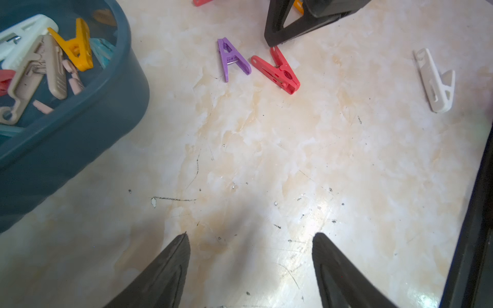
Q1. In the camera image, which way does the gripper travel when it goes straight from the white clothespin located at (439,85) over to the red clothespin located at (280,74): right or left?
a: right
b: left
A1. b

Q2. After turning this image 90 degrees to the right, is the white clothespin located at (439,85) in the top or bottom half?
a: bottom
b: top
A2. a

